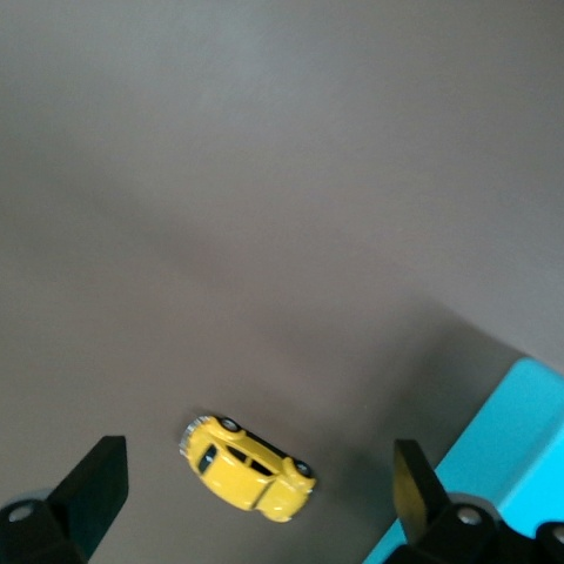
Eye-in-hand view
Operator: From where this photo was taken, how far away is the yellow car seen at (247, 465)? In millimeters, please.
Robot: 339 millimeters
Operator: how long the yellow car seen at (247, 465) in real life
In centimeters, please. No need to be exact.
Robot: 11 centimeters
